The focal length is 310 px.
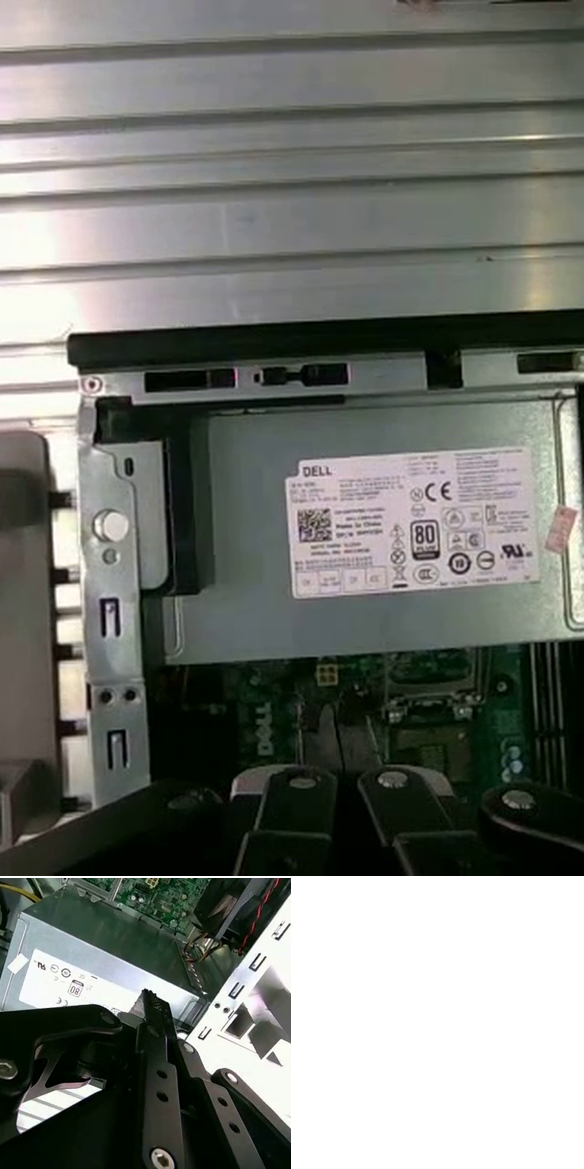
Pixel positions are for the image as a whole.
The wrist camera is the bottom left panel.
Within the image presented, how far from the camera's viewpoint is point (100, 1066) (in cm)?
11.2

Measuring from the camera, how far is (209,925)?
234mm

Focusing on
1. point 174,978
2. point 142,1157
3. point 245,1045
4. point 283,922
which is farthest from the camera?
point 245,1045

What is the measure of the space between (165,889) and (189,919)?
40 millimetres

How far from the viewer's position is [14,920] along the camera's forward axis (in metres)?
0.34

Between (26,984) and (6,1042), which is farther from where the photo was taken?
(26,984)

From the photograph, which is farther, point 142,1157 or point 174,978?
point 174,978

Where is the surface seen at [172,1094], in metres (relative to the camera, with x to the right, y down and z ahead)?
(0.007, 0.020, 0.086)

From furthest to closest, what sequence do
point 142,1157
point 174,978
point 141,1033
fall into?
1. point 174,978
2. point 141,1033
3. point 142,1157

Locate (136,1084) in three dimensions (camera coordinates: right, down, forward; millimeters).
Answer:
(-3, 18, 88)

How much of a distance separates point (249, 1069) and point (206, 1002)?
0.28m

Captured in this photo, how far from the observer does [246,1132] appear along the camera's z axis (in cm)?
8.4

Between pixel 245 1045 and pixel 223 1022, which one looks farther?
pixel 245 1045

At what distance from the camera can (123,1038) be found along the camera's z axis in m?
0.12

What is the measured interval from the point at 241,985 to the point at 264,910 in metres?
0.05

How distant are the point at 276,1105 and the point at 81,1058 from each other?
0.47 m

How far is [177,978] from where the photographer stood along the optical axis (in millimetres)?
234

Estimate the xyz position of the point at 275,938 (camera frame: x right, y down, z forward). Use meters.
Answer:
(0.077, -0.051, 0.188)

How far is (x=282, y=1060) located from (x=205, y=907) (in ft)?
0.93

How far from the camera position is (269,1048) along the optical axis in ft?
1.28

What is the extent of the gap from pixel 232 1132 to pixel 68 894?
26.8 cm

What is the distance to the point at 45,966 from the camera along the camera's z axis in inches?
8.25

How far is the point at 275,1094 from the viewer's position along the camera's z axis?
1.605ft
